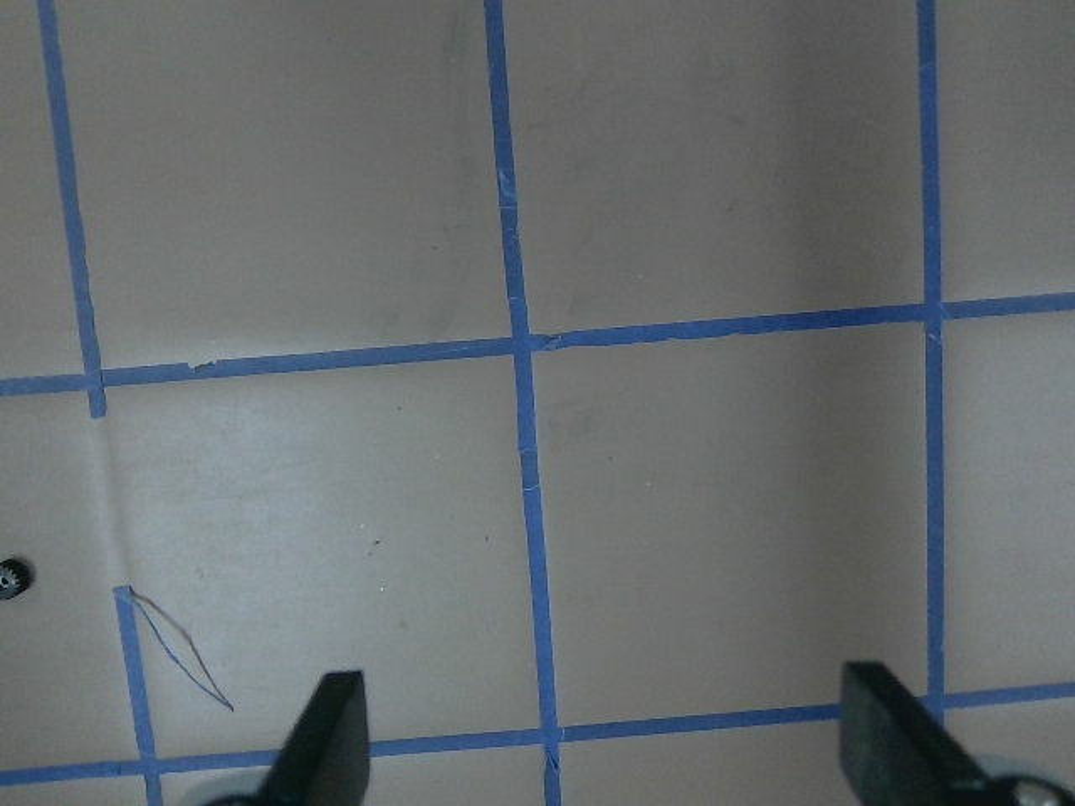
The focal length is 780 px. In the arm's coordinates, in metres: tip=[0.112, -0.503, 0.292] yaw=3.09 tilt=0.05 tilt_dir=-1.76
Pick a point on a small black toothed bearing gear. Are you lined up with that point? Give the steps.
Small black toothed bearing gear: pixel (17, 578)
Going straight down, the gripper lands at: (559, 470)
Error right in the picture: about -0.320 m
Error up in the picture: about -0.057 m
Picture right, in the arm's axes = (cos(yaw), sin(yaw)) = (cos(3.09), sin(3.09)) = (-0.999, 0.052)
Picture up, in the arm's axes = (-sin(yaw), cos(yaw)) = (-0.052, -0.999)
Move = error right * picture right + error up * picture up = -0.320 * (-0.999, 0.052) + (-0.057) * (-0.052, -0.999) = (0.323, 0.040) m
Target = tip + move = (0.112, -0.503) + (0.323, 0.040) = (0.435, -0.463) m
Distance to move = sqrt(0.323^2 + 0.040^2) = 0.325 m
Lined up (within 0.02 m)? 0.325 >= 0.02, so no
